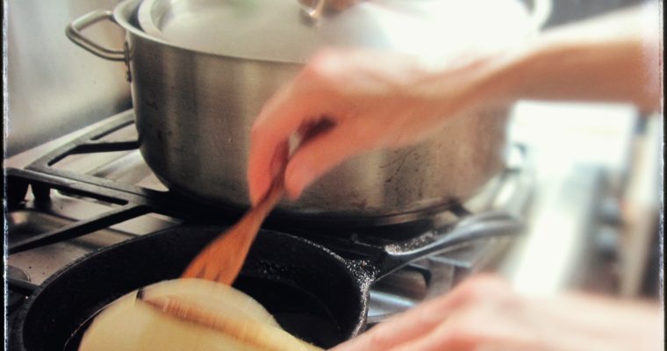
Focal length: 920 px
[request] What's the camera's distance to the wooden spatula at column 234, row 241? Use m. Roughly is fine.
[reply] That's 0.68 m.
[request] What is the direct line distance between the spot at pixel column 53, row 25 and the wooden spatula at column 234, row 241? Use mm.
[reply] I get 419 mm.
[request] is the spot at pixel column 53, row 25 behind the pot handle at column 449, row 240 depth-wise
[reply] Yes.
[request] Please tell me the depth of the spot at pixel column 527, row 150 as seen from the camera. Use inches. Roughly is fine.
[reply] Roughly 36 in.
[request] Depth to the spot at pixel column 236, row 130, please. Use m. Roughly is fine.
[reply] It's about 0.74 m away.
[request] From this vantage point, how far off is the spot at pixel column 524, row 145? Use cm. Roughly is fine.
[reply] 93 cm.
